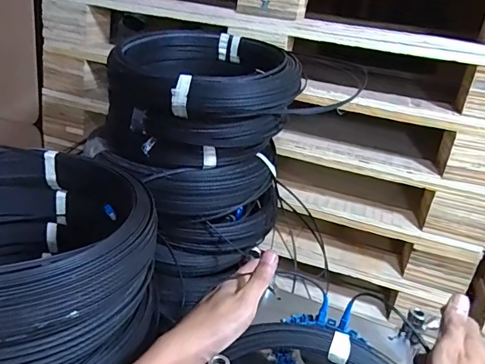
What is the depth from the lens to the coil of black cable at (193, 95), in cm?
72.7
